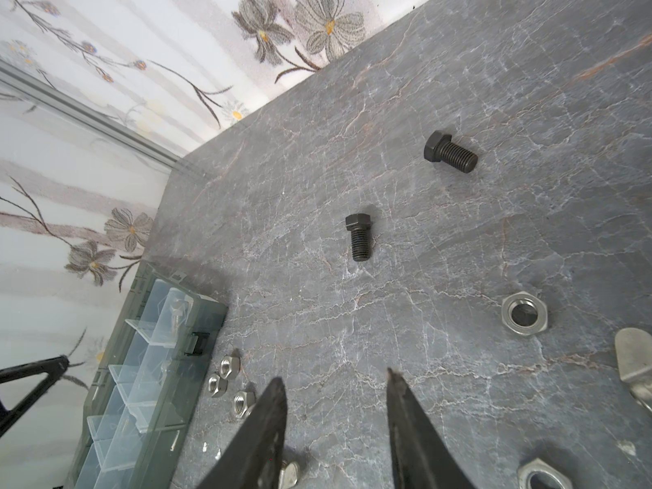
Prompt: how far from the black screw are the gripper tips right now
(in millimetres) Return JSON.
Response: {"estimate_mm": 175}

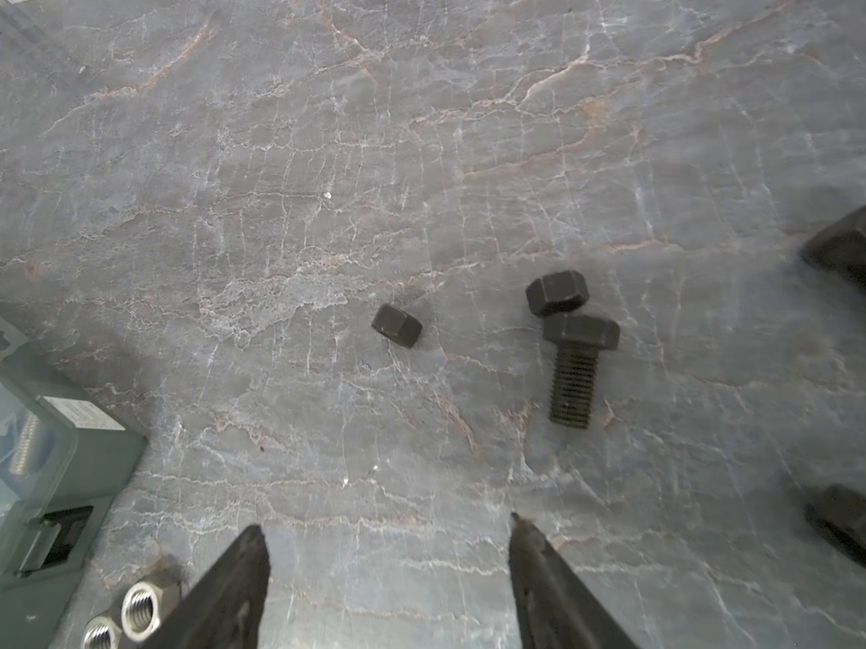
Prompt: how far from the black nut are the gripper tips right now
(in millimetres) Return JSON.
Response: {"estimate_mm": 91}

